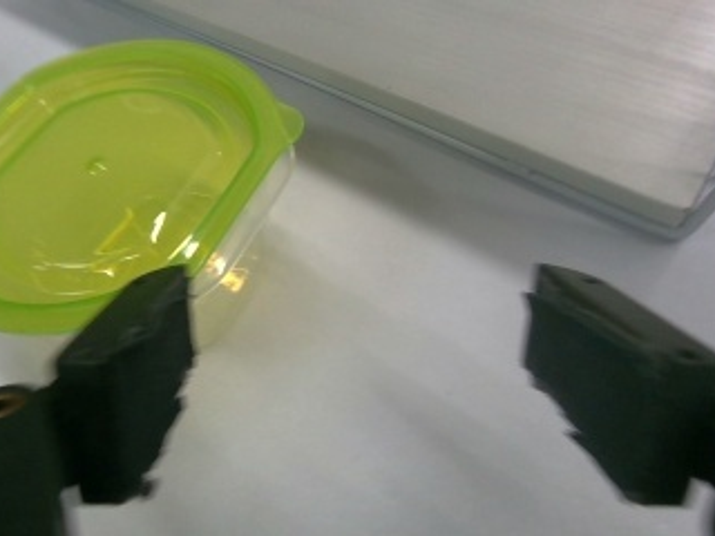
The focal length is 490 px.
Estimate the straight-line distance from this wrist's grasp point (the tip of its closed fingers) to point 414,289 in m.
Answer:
0.062

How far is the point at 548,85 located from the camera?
196mm

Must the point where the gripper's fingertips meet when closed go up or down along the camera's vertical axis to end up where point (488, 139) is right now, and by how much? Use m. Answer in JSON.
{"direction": "up", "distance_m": 0.057}

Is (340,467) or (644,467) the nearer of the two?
(644,467)

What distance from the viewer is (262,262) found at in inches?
7.13

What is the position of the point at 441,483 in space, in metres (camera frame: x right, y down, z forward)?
(0.024, 0.061, 0.140)

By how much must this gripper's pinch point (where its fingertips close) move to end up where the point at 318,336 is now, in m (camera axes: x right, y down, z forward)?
(-0.013, 0.015, 0.052)

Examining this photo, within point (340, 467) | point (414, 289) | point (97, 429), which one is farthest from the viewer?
point (414, 289)

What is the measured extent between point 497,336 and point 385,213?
0.062 meters

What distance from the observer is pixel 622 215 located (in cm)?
17.6

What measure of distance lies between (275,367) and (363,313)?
0.114ft

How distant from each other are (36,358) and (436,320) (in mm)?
144

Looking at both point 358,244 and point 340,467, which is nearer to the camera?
point 340,467

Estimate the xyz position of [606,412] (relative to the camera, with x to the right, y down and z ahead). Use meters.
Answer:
(0.038, 0.022, 0.078)

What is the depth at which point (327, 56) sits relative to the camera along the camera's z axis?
8.48 inches

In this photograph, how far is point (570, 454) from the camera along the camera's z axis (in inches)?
5.58

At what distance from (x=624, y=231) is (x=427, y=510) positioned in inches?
4.58

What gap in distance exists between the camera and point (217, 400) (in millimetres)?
155

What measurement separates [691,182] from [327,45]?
0.152 metres

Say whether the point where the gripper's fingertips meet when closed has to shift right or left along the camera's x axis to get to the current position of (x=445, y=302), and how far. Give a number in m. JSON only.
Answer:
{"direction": "right", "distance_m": 0.030}

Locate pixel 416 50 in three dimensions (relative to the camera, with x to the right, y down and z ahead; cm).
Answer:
(2.5, -9.5, 21.4)

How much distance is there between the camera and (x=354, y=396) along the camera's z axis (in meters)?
0.154

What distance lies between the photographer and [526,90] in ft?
0.642

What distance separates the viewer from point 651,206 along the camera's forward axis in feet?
0.549

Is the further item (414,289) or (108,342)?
(414,289)

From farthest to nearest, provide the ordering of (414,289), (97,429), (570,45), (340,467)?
(570,45), (414,289), (340,467), (97,429)

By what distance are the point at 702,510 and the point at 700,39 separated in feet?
0.593
